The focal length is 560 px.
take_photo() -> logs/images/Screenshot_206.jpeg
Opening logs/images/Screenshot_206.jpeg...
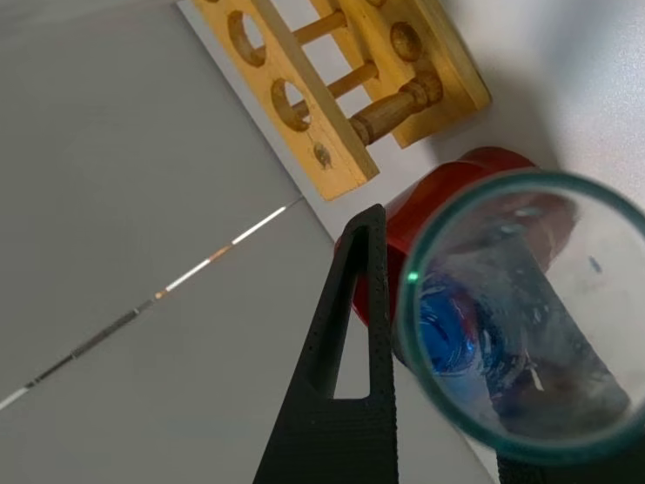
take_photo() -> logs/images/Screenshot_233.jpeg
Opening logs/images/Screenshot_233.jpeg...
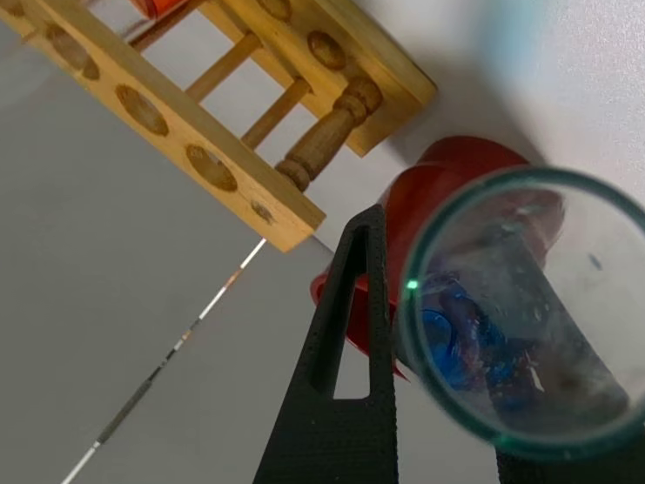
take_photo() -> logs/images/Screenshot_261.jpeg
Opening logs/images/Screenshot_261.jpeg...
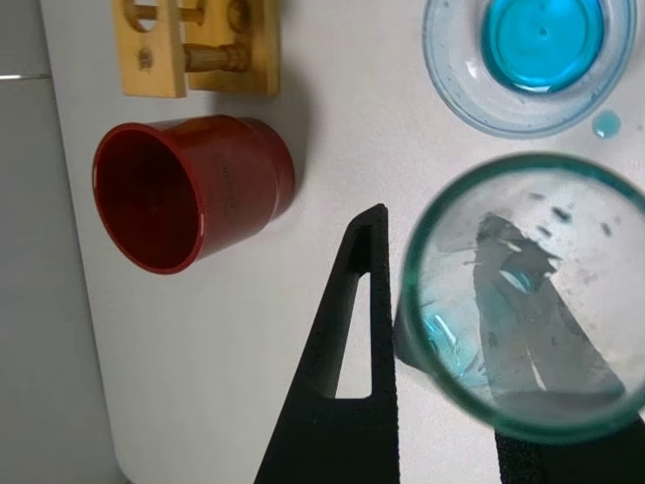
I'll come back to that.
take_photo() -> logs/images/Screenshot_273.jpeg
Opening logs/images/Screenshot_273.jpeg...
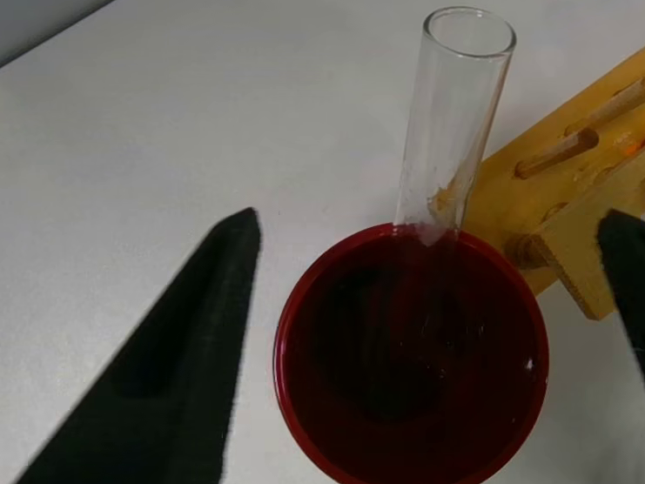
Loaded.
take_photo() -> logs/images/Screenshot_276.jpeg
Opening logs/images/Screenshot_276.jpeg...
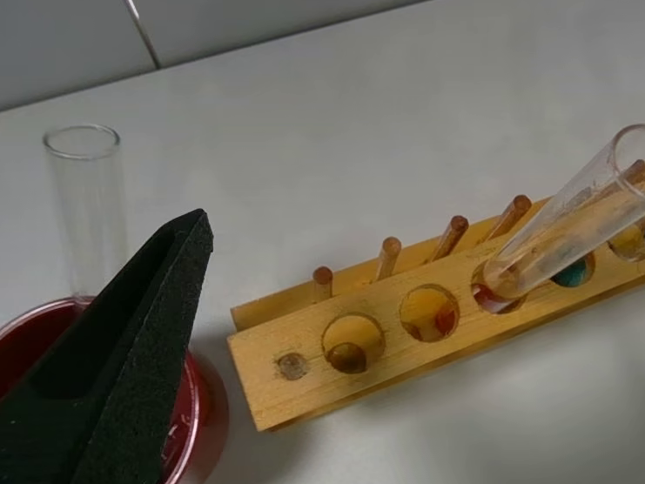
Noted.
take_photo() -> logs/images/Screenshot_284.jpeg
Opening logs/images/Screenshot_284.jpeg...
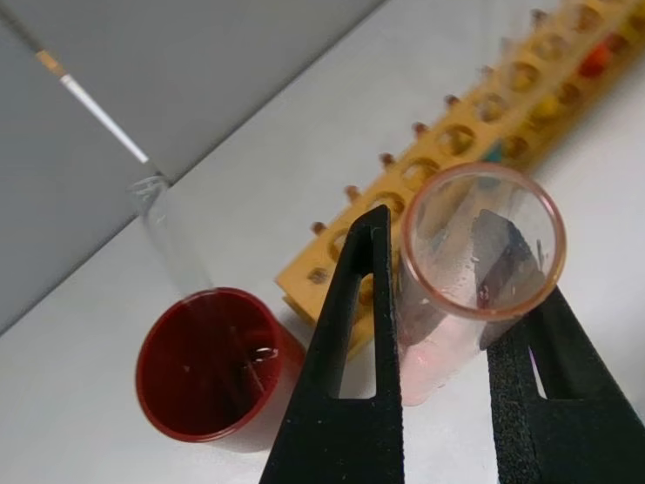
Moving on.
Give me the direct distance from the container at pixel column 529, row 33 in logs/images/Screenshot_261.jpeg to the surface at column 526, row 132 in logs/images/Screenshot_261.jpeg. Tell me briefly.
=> Just about 4.7 cm.
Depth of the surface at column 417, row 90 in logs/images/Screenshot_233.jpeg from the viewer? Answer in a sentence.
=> The surface at column 417, row 90 in logs/images/Screenshot_233.jpeg sits about 22.5 cm away.
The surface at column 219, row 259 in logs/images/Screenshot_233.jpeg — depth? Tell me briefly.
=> Somewhere near 40.7 cm.
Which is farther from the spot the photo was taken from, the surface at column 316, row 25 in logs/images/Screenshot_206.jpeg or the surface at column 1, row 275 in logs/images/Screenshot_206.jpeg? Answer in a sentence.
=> The surface at column 1, row 275 in logs/images/Screenshot_206.jpeg is deeper.
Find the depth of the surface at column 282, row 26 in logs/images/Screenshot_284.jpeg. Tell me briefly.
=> Estimated at 45.3 cm.
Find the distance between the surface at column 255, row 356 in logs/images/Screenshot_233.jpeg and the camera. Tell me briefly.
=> Estimated at 40.4 cm.
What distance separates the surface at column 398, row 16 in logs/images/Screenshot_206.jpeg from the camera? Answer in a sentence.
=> I'd estimate 25.5 cm.
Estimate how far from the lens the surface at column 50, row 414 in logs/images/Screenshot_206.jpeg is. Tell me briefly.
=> Looks like 35.9 cm.
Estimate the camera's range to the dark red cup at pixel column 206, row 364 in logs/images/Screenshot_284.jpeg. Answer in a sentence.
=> The camera is 35.9 cm from the dark red cup at pixel column 206, row 364 in logs/images/Screenshot_284.jpeg.
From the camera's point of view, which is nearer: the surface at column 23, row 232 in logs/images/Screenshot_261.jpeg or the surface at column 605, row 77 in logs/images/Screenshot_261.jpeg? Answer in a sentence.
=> The surface at column 605, row 77 in logs/images/Screenshot_261.jpeg is closer.
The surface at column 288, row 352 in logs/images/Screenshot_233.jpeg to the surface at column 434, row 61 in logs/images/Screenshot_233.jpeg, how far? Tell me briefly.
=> Around 25.4 cm, point to point.
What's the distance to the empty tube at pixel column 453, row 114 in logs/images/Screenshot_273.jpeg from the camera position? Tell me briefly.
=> 11.6 cm, roughly.
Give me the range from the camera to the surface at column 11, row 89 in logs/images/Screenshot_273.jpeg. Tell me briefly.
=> About 26.2 cm.
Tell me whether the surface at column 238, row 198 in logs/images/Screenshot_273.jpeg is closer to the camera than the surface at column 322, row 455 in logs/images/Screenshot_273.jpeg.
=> No
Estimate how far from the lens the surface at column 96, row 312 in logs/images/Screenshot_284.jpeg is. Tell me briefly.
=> 44.4 cm, roughly.
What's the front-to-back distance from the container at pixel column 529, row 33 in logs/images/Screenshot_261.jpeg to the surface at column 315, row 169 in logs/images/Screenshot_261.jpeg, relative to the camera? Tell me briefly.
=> 9.2 cm, approximately.
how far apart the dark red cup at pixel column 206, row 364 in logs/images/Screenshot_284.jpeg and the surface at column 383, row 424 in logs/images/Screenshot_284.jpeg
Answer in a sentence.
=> It comes to 29.7 cm.
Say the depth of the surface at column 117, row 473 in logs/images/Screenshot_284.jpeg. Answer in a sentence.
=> That's 38.3 cm.
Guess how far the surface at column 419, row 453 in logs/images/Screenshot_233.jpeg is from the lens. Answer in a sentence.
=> It's roughly 43.3 cm from the lens.
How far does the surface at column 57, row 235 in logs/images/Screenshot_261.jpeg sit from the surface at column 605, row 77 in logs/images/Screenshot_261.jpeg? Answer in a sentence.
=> They're about 43.2 cm apart.
